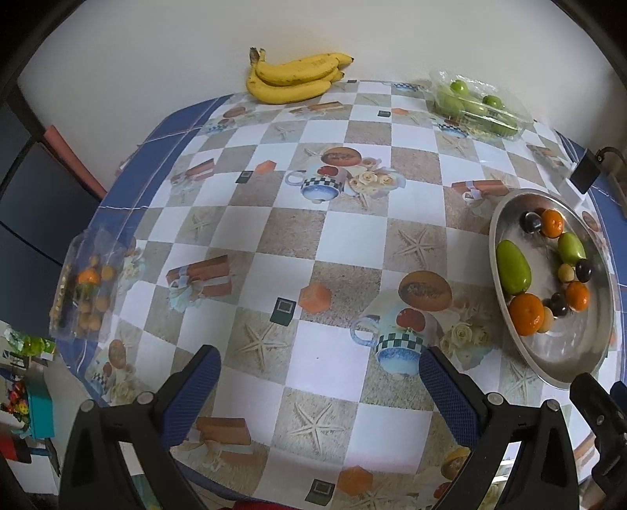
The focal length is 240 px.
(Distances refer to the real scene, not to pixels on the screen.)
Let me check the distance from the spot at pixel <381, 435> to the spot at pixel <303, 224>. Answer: 0.223 m.
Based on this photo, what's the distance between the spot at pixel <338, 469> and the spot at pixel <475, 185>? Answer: 0.347 m.
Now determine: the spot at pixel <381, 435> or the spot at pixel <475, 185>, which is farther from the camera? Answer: The spot at pixel <475, 185>.
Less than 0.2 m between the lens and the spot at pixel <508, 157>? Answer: No.
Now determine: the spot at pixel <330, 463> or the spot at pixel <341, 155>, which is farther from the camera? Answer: The spot at pixel <341, 155>.
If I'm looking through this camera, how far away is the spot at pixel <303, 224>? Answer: 0.259 m.
